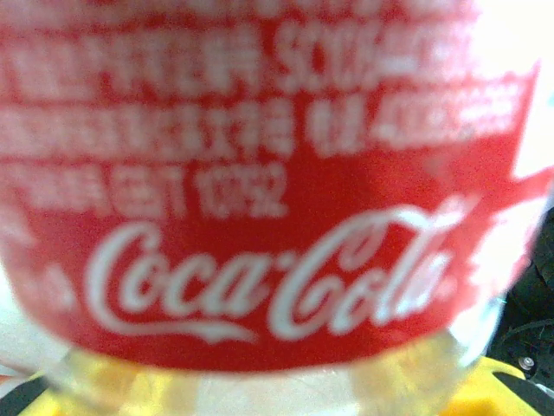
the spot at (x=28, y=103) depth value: 6.0 centimeters
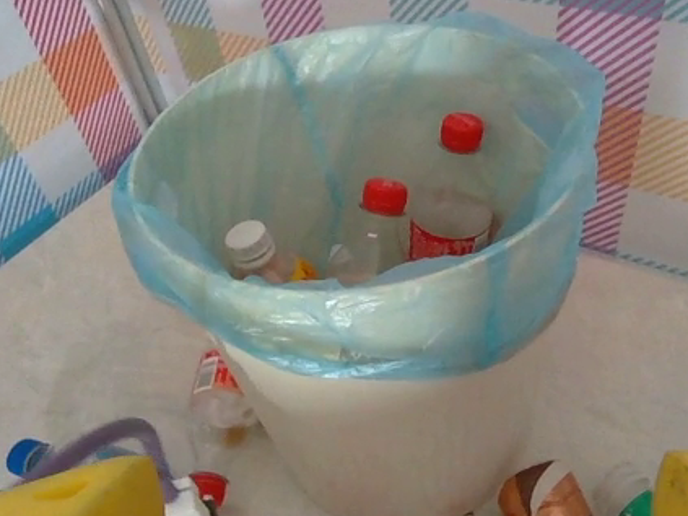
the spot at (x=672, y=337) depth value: 57.7 centimeters
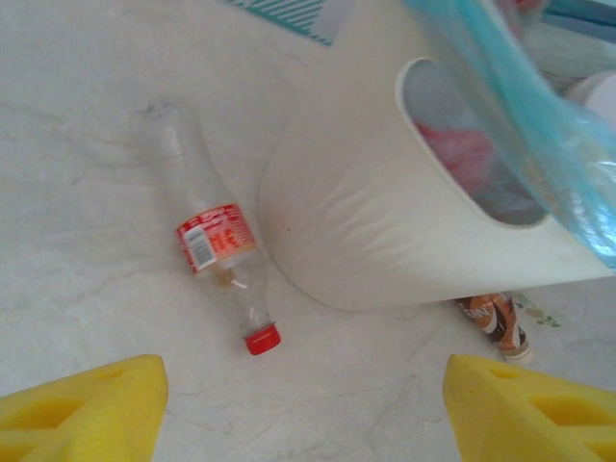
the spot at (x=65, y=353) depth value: 29.3 centimeters
